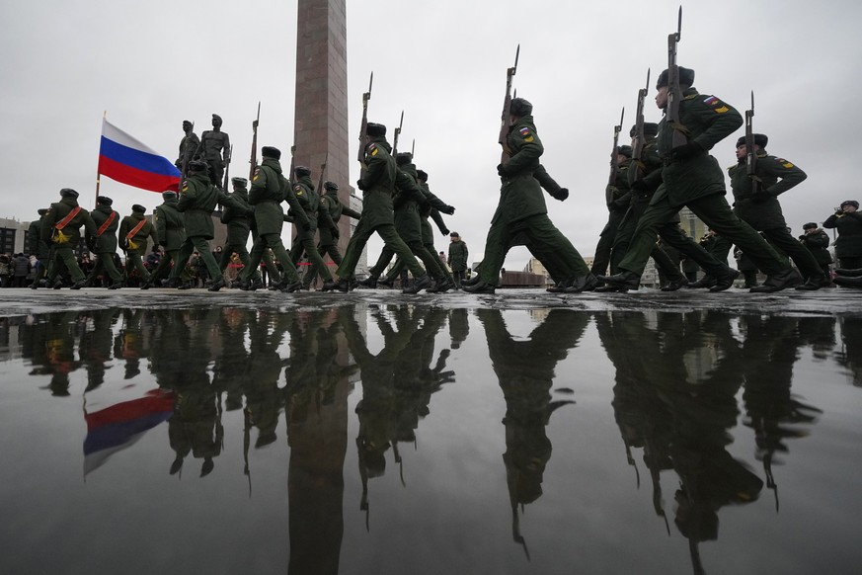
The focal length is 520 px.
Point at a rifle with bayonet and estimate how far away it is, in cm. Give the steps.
Location: (674, 87)
Endpoints: (675, 146), (679, 7)
Apparent size = √((679 − 675)² + (146 − 7)²) = 139 px
Actual size ≈ 113.8 cm
Distance from the camera = focal length × actual size / apparent size = 520 × 113.8 / 139 = 425.7 cm
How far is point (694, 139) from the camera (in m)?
4.03
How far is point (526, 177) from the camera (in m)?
4.74
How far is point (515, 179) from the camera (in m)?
4.77
